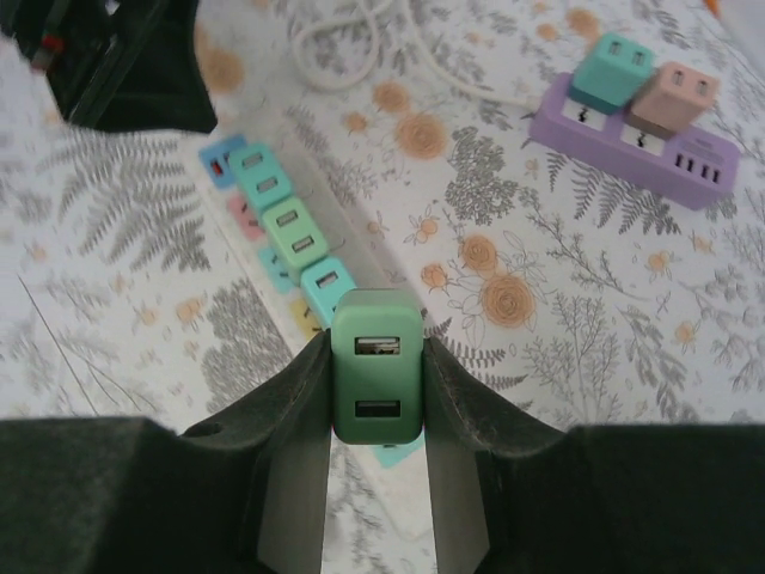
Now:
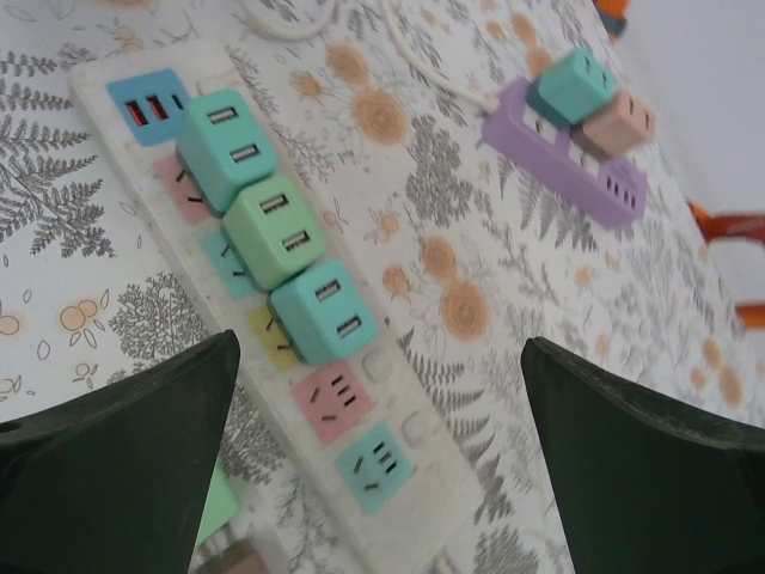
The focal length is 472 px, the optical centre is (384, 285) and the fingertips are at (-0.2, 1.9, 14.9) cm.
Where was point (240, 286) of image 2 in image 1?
[285, 284]
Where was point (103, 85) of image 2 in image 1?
[196, 153]
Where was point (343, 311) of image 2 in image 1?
[339, 295]
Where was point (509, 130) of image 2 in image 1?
[550, 126]
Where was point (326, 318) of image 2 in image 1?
[324, 301]
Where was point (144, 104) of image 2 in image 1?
[221, 161]
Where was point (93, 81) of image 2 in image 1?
[190, 152]
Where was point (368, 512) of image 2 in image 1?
[385, 466]
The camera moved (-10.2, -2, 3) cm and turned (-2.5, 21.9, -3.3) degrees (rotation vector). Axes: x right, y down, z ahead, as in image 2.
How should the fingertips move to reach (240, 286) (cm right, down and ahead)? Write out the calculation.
Same point in image 1: (285, 284)
Lens distortion: small
Corrected for the turn = (285, 284) rotated by (2.5, -21.9, 3.3) degrees = (69, 249)
Shift in x = 69 - 240 = -171 px
Pixels from centre = 69 - 384 = -315 px
Depth = (focal length * move right - pixels from centre * move ahead) / shift = (472 * (-10.2) - (-315) * 3) / (-171) = (-4814.4 - (-945)) / (-171) = -3869.4 / (-171) = 22.6 cm
Right of the camera = (x - centre x) * depth / focal length = (240 - 384) * 22.6 / 472 = -6.9 cm
Down from the camera = (y - centre y) * depth / focal length = (286 - 285) * 22.6 / 472 = 0.0 cm
Offset = (right, down, depth) - fingertips = (-6.9, 0.0, 22.6) - (-0.2, 1.9, 14.9) = (-6.7, -1.9, 7.7) cm
Between the fingers? no
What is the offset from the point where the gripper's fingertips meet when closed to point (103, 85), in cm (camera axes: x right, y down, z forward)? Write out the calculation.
Same point in image 1: (196, 153)
Lens distortion: small
Corrected for the turn = (196, 153) rotated by (2.5, -21.9, 3.3) degrees = (-59, 69)
Shift in x = -59 - 103 = -162 px
Pixels from centre = -59 - 384 = -443 px
Depth = (focal length * move right - pixels from centre * move ahead) / shift = (472 * (-10.2) - (-443) * 3) / (-162) = (-4814.4 - (-1329)) / (-162) = -3485.4 / (-162) = 21.5 cm
Right of the camera: about -13.0 cm
Down from the camera: about -9.2 cm
Offset = (right, down, depth) - fingertips = (-13.0, -9.2, 21.5) - (-0.2, 1.9, 14.9) = (-12.8, -11.1, 6.6) cm
Between the fingers? no
